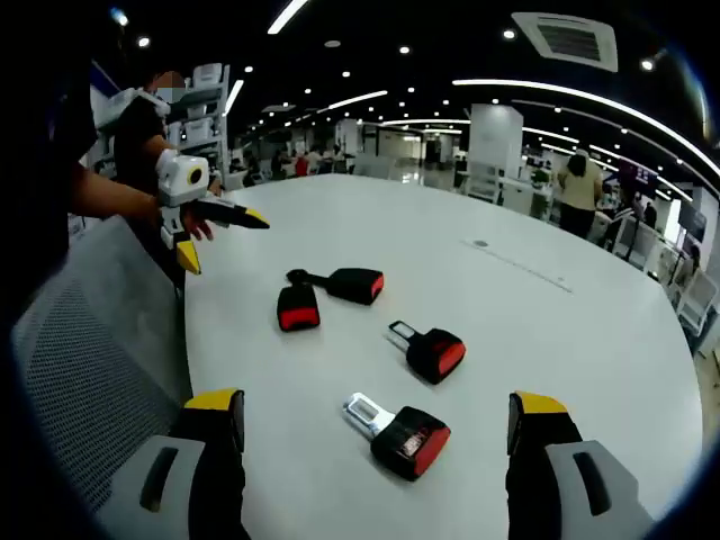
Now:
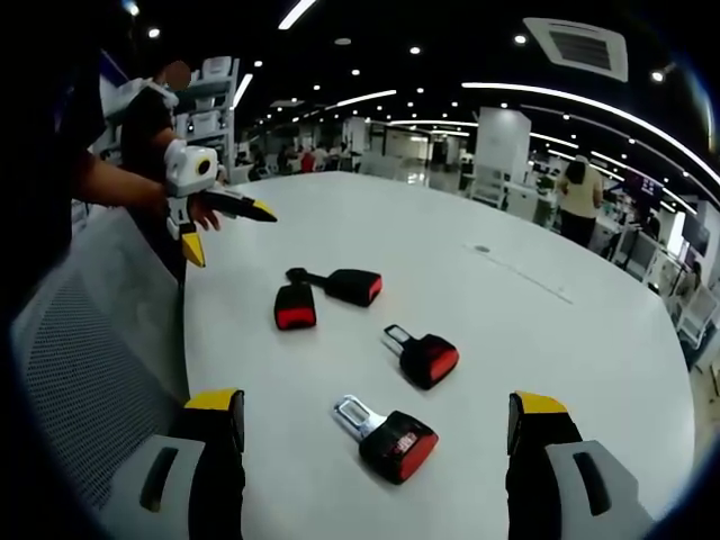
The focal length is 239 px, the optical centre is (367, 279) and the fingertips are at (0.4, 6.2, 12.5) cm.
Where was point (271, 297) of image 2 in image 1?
[273, 299]
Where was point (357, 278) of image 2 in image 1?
[358, 277]
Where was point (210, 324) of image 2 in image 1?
[210, 328]
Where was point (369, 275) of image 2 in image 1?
[371, 273]
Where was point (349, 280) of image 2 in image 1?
[350, 279]
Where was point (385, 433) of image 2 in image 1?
[397, 430]
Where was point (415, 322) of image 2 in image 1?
[419, 317]
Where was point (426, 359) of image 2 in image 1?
[434, 353]
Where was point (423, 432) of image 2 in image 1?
[435, 426]
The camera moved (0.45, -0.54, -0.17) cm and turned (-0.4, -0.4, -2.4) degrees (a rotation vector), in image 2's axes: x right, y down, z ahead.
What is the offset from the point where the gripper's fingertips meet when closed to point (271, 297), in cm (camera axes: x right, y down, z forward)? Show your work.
In image 1: (273, 299)
Lens distortion: small
Corrected for the turn = (273, 299) rotated by (0.4, 0.4, 2.4) degrees = (274, 293)
Disparity in y = 293 - 297 = -4 px, too small to triangulate
Estimated depth: about 33.8 cm
Right of the camera: about -14.4 cm
Down from the camera: about 2.6 cm
Offset = (right, down, depth) - fingertips = (-14.4, 2.6, 33.8) - (0.4, 6.2, 12.5) = (-14.8, -3.6, 21.3) cm
If I closed now, would that point be between the fingertips? no
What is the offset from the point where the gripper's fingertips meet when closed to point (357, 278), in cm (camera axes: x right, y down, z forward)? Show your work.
In image 1: (358, 277)
Lens distortion: small
Corrected for the turn = (358, 277) rotated by (0.4, 0.4, 2.4) degrees = (360, 275)
Disparity in x = 360 - 357 = 3 px, too small to triangulate
Estimated depth: about 34.0 cm
Right of the camera = (x - centre x) * depth / focal length = (357 - 367) * 34.0 / 239 = -1.4 cm
Down from the camera = (y - centre y) * depth / focal length = (278 - 279) * 34.0 / 239 = -0.1 cm
Offset = (right, down, depth) - fingertips = (-1.4, -0.1, 34.0) - (0.4, 6.2, 12.5) = (-1.8, -6.3, 21.5) cm
If I closed now, would that point be between the fingertips? no
